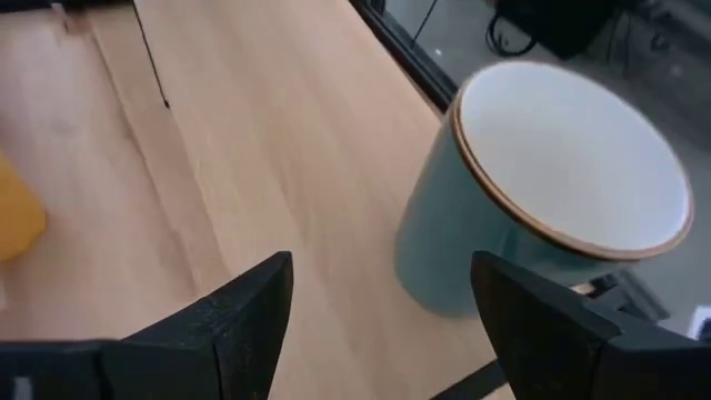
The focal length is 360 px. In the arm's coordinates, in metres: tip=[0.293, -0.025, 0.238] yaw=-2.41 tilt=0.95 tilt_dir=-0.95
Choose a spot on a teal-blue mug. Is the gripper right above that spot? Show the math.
Teal-blue mug: at (553, 189)
Going straight down, the gripper lands at: (340, 341)
Offset right in the image ≈ 0.057 m
Offset up in the image ≈ 0.026 m
Image right, in the arm's axes = (cos(yaw), sin(yaw)) = (cos(-2.41), sin(-2.41)) = (-0.744, -0.668)
Image up, in the arm's axes = (-sin(yaw), cos(yaw)) = (0.668, -0.744)
Move = offset right · image right + offset up · image up = 0.057 · (-0.744, -0.668) + 0.026 · (0.668, -0.744) = (-0.025, -0.057) m
New position = tip + move = (0.293, -0.025) + (-0.025, -0.057) = (0.268, -0.082) m
Length of the move = √((-0.025)² + (-0.057)²) = 0.062 m
Lined up (within 0.02 m)? 0.062 ≥ 0.02, so no
